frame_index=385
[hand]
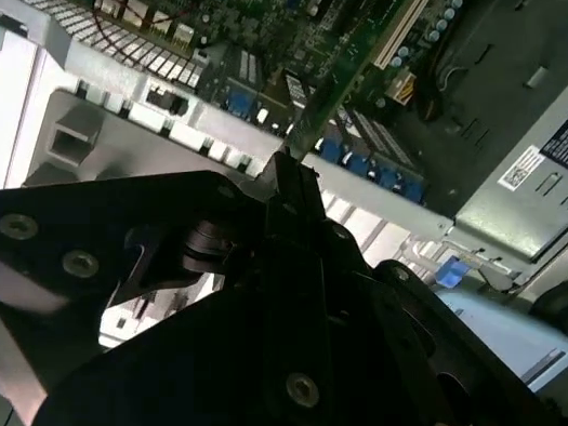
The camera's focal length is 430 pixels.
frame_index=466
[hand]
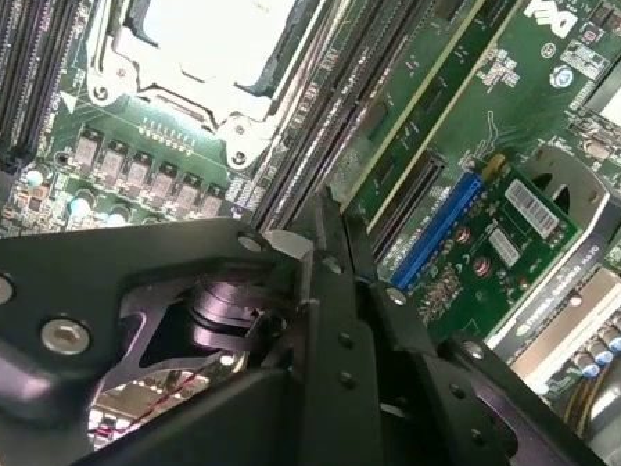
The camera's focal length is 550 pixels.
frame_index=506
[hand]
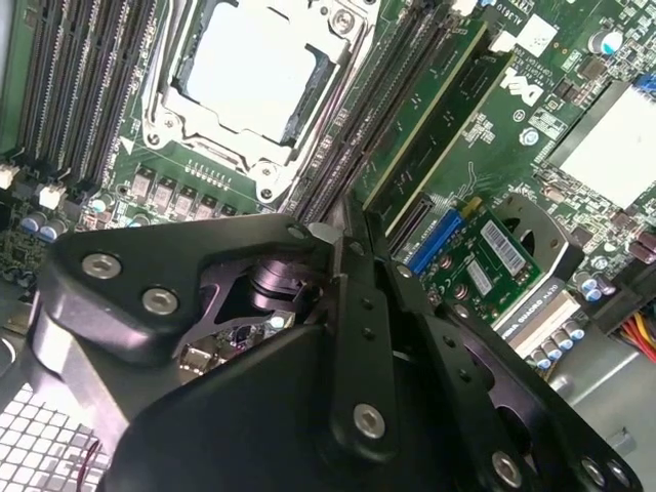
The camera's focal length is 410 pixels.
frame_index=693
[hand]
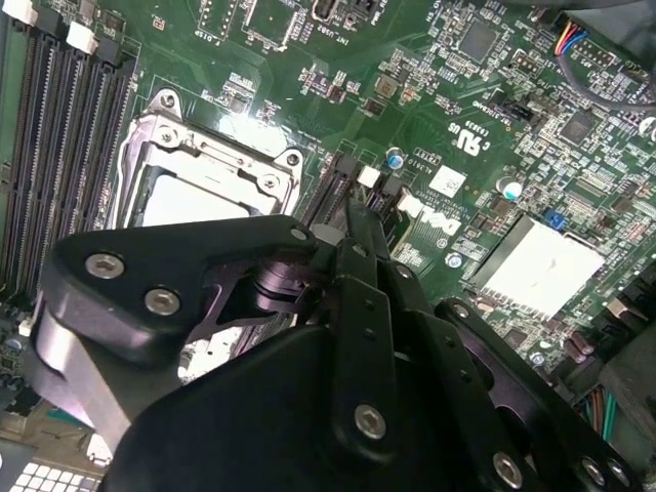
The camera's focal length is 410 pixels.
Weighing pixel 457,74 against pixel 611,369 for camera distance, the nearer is pixel 457,74.
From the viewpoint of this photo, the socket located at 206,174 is 17.4cm away.
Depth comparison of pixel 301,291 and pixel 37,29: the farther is pixel 37,29.
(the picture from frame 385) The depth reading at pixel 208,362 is 6.9cm.
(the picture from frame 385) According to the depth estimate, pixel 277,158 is 15.9cm from the camera.
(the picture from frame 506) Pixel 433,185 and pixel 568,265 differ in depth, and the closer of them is pixel 568,265.
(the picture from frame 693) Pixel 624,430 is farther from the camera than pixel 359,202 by 3.6cm.
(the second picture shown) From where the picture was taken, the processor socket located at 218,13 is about 18.5cm away.
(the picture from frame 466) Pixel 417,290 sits 22.4cm from the camera.
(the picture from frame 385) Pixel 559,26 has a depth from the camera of 24.0cm.
